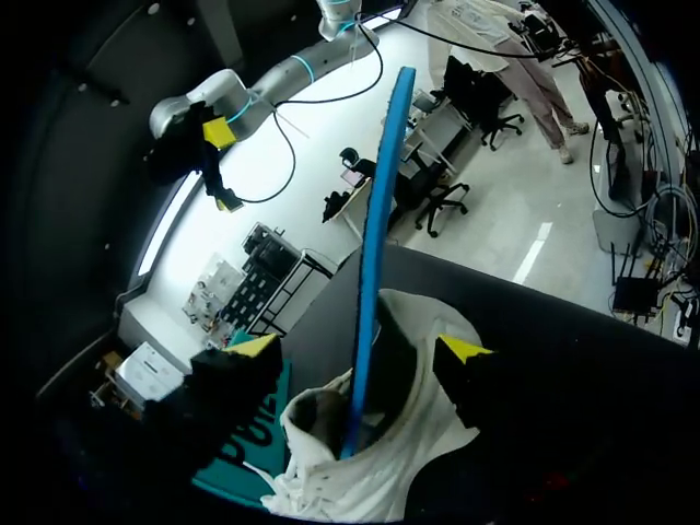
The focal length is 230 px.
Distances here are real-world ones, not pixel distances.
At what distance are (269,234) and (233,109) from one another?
2.273m

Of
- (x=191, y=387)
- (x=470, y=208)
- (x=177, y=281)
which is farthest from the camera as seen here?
(x=177, y=281)

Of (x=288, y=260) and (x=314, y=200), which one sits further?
(x=314, y=200)

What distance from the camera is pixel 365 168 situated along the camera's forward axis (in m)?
1.799

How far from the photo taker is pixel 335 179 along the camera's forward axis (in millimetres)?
2918

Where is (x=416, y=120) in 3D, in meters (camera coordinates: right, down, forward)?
(0.818, -1.793, 2.565)

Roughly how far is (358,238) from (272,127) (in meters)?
1.986

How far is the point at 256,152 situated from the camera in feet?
8.854

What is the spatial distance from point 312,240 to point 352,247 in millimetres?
557

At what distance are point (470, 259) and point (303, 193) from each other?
222.8 centimetres

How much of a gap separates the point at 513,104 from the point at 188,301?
19.726ft

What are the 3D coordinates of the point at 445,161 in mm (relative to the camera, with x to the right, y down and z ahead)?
(1142, -1197, 2531)

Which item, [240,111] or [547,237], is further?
[547,237]

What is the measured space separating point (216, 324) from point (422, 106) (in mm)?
4352

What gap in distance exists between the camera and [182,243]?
2.762 meters

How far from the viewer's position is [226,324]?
9.938 ft

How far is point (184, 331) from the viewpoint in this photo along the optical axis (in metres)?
3.006

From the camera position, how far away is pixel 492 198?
1602 millimetres

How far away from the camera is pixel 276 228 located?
9.542 ft

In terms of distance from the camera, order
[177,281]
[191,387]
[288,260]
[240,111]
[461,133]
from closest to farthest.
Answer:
[191,387], [240,111], [288,260], [177,281], [461,133]

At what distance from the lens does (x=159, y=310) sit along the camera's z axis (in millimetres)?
2845

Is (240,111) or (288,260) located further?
(288,260)

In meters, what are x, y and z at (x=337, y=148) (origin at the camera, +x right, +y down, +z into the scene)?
(-0.219, -1.468, 2.849)
